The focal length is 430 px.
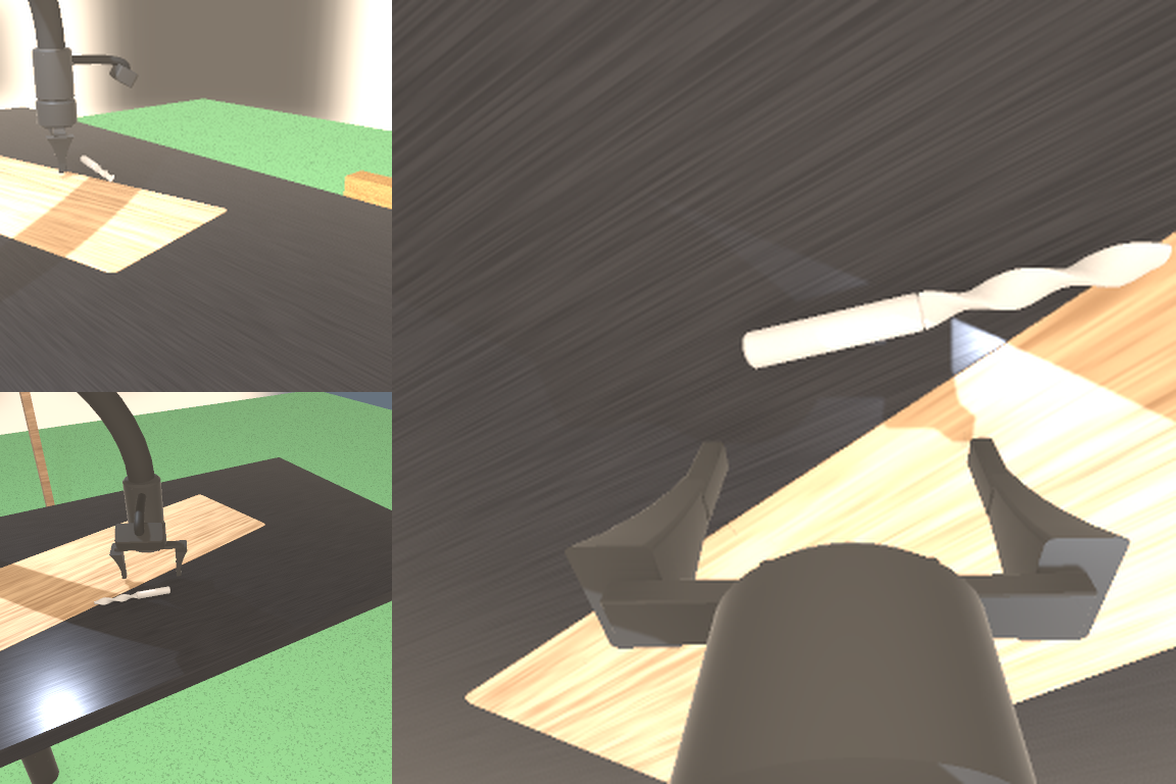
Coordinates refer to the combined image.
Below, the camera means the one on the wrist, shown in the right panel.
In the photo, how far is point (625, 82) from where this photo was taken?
0.380 feet

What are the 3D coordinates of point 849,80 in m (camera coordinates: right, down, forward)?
(0.018, -0.078, 0.106)

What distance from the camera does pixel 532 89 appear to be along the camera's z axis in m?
0.121

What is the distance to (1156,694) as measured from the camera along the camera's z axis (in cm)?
22.6

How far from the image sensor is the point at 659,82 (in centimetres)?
11.4

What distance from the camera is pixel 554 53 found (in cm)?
11.6

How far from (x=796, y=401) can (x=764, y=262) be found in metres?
0.050

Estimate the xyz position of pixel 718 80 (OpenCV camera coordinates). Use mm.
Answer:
(-14, -78, 112)

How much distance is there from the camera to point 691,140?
120 millimetres

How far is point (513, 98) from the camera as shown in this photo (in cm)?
12.3

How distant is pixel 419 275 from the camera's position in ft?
0.503

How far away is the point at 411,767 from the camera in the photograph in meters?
0.363

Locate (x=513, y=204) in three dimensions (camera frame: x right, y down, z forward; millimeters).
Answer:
(-74, -54, 137)

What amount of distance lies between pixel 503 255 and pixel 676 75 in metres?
0.075
